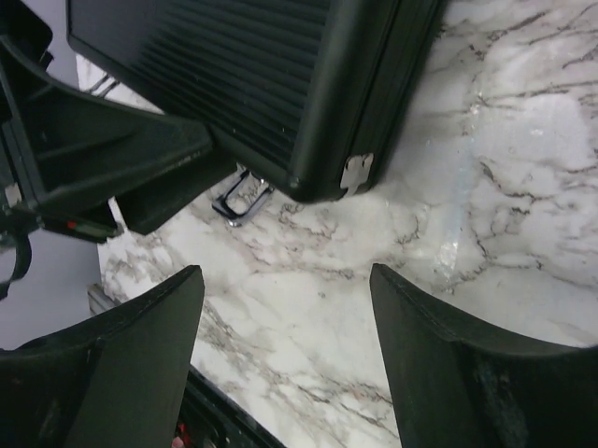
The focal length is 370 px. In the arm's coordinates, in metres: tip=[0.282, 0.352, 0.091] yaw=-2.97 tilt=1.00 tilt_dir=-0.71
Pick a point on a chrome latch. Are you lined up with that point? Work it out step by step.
Chrome latch: at (356, 173)
Spot straight below the gripper: (386, 244)
Error right in the picture ≈ 0.006 m (measured parallel to the ground, though from here the point appears left of the landing spot)
Error up in the picture ≈ 0.040 m
Picture right, in the arm's axes = (cos(yaw), sin(yaw)) = (cos(-2.97), sin(-2.97)) = (-0.985, -0.171)
Picture up, in the arm's axes = (-sin(yaw), cos(yaw)) = (0.171, -0.985)
Move = error right · picture right + error up · picture up = 0.006 · (-0.985, -0.171) + 0.040 · (0.171, -0.985) = (0.001, -0.040) m
Target = tip + move = (0.282, 0.352) + (0.001, -0.040) = (0.283, 0.312) m
Distance to move = √(0.001² + (-0.040)²) = 0.040 m
Lined up (within 0.02 m)? 0.040 ≥ 0.02, so no
